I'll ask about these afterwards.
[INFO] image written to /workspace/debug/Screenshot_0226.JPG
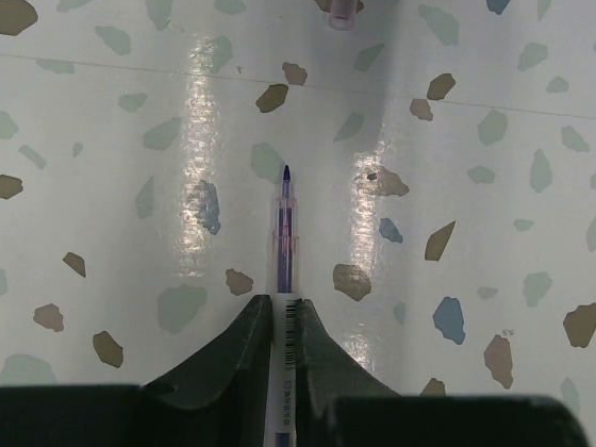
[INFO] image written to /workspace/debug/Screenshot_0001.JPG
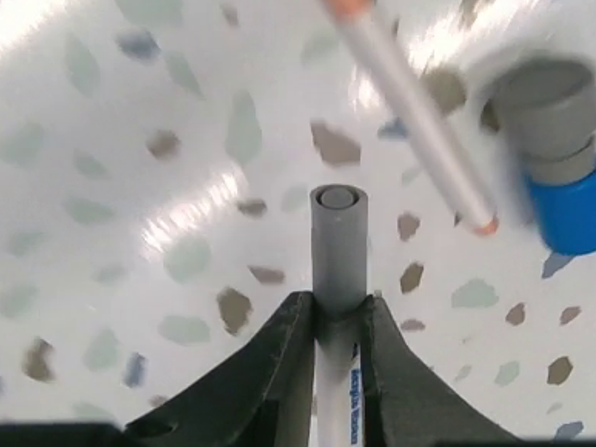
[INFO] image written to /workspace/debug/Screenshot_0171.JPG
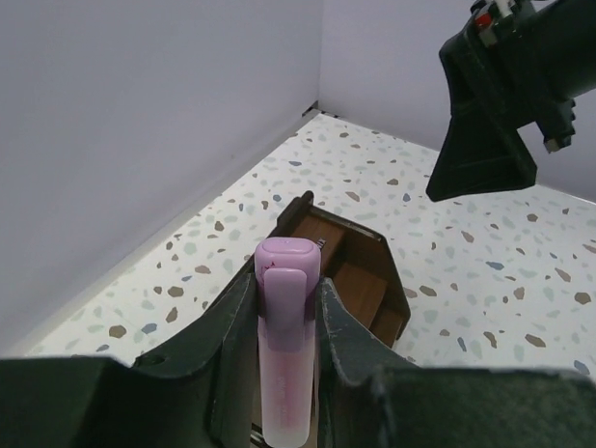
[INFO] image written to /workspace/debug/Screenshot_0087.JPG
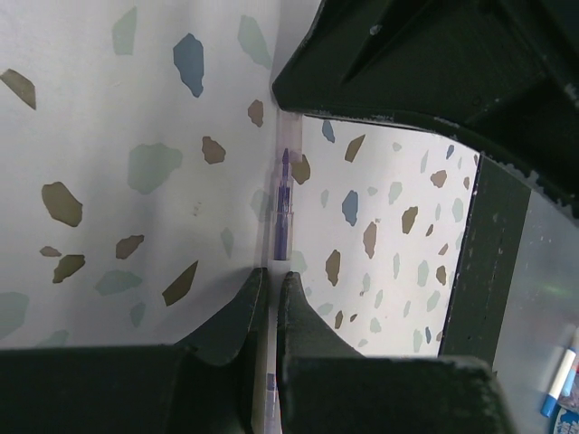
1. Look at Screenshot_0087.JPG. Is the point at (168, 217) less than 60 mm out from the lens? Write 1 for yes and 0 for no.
0
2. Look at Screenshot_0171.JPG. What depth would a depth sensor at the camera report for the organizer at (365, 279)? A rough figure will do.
Maybe 339 mm.
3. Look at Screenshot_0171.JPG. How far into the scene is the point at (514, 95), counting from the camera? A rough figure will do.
It's roughly 217 mm from the lens.
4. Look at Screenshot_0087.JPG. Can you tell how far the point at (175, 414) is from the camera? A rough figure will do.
Approximately 34 mm.
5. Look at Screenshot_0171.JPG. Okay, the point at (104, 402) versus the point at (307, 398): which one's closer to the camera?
The point at (104, 402) is in front.
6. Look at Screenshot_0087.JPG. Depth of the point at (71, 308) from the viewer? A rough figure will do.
Somewhere near 108 mm.
